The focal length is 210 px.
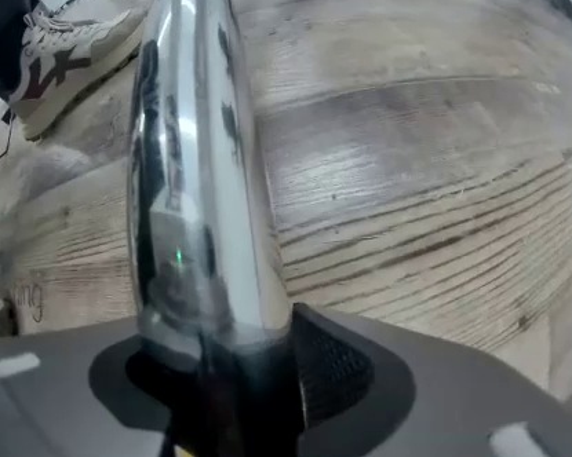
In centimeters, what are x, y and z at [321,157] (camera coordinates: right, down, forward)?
(2.7, -5.1, 14.8)

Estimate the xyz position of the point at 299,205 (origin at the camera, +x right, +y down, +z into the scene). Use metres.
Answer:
(0.010, -0.016, 0.145)

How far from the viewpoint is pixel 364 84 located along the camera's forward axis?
0.504 ft

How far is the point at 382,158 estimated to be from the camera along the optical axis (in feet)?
0.488

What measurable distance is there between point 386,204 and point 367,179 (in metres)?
0.022

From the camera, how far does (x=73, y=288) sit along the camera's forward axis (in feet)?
0.457

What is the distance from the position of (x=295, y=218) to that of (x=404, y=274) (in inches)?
3.26

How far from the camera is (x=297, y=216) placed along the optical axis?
0.471ft

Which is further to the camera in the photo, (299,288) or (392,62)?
(392,62)

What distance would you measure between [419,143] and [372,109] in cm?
4.7

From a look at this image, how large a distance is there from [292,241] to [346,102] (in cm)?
12.0

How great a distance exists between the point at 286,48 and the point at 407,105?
4.91 inches

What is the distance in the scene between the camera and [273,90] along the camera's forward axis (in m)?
0.154

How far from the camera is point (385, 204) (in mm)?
143

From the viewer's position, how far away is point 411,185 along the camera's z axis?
0.145m

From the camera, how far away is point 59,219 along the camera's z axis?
0.494ft

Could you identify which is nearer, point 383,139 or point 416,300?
point 416,300

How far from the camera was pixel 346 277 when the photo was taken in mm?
135

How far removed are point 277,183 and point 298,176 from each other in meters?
0.016

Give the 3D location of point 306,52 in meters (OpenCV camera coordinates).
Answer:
(0.026, -0.165, 0.160)

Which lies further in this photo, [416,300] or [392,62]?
[392,62]
